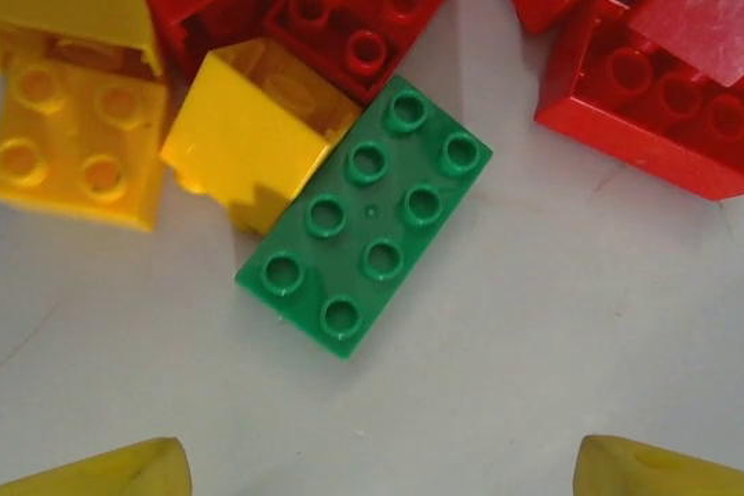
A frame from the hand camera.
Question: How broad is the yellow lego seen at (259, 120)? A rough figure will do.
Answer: about 30 millimeters

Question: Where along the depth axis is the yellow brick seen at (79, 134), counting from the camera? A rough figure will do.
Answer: about 114 millimeters

